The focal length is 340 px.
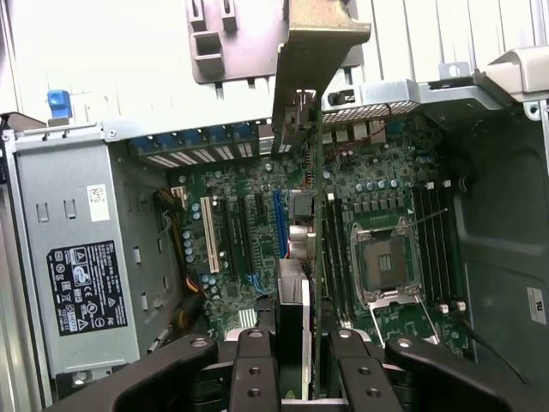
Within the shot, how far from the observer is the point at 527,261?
0.298 m

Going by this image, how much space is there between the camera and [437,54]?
41.7 centimetres

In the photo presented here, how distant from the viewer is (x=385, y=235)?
39.7 cm

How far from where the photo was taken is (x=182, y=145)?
282 mm

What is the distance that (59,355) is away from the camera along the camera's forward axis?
0.245 metres

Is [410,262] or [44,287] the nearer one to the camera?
[44,287]

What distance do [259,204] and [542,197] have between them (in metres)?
0.259

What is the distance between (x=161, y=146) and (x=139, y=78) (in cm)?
17.7

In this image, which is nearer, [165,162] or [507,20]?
[165,162]

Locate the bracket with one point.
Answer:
(316,51)

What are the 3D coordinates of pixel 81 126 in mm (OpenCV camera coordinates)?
(-140, -61, 243)

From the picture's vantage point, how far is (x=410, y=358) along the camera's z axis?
9.5 cm

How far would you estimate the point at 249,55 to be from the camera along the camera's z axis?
1.336 ft

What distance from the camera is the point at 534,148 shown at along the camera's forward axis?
10.37 inches

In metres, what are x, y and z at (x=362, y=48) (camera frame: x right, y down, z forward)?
(0.110, -0.200, 0.415)

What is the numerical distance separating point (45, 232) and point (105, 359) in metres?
0.103

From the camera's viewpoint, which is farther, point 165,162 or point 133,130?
point 165,162

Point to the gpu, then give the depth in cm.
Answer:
(296, 299), 11.9 cm

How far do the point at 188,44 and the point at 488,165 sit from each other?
1.188 feet
